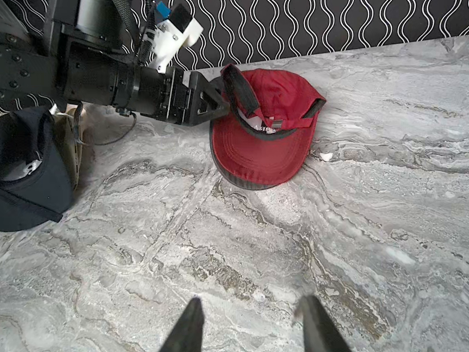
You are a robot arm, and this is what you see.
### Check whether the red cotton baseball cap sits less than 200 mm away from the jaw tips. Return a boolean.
false

